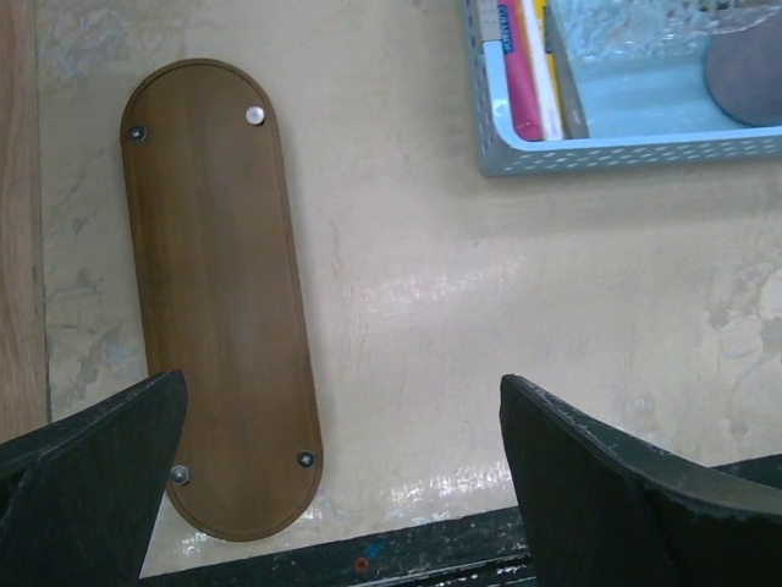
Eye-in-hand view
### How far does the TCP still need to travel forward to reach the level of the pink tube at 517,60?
26.4 cm from the fingertips.

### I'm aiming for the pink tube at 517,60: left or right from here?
Going by the photo, right.

